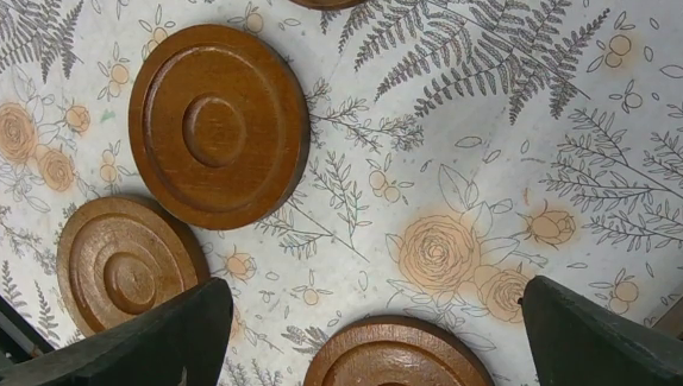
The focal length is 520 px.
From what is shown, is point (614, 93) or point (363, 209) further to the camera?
point (363, 209)

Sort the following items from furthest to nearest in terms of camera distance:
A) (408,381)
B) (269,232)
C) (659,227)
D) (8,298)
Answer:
1. (8,298)
2. (269,232)
3. (408,381)
4. (659,227)

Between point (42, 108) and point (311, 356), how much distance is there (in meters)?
0.233

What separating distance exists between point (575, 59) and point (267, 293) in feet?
0.660

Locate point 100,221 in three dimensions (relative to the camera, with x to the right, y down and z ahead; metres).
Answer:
(-0.146, 0.018, 0.322)

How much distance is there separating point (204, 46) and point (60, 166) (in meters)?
0.140

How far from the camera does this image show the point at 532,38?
228 mm

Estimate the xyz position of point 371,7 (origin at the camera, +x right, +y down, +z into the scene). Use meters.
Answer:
(0.015, -0.090, 0.254)

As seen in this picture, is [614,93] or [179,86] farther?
[179,86]

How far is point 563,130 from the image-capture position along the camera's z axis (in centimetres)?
22.7

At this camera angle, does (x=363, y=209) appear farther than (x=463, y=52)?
Yes

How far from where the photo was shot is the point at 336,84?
0.266 m

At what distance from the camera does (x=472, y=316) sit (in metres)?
0.253

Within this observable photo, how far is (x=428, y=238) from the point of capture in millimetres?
257

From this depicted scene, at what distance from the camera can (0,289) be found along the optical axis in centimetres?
38.3

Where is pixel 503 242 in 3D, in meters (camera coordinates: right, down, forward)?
(0.079, 0.024, 0.243)

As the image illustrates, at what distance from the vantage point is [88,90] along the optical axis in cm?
32.7

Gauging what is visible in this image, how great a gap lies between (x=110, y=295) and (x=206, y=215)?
0.096 metres

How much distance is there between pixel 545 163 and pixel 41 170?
314 mm

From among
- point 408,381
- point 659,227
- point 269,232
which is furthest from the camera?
point 269,232

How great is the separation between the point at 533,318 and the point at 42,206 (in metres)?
0.335

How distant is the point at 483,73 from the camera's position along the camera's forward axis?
0.237 m

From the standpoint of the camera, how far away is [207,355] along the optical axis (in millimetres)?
130
